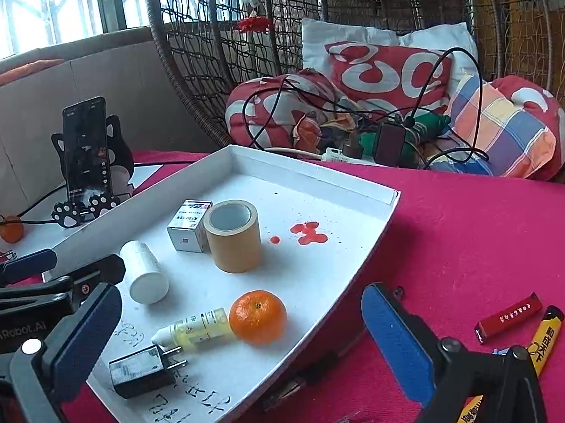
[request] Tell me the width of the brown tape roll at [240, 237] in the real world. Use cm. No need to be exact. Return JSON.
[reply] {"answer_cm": 4}
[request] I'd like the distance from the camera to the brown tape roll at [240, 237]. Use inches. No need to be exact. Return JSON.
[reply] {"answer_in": 9}
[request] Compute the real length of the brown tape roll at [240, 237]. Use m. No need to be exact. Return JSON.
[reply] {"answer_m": 0.07}
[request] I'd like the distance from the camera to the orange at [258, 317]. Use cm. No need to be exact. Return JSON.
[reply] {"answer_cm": 18}
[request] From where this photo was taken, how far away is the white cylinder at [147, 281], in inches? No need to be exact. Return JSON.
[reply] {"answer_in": 9}
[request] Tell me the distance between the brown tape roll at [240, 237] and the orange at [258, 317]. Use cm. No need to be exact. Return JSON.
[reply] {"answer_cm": 7}
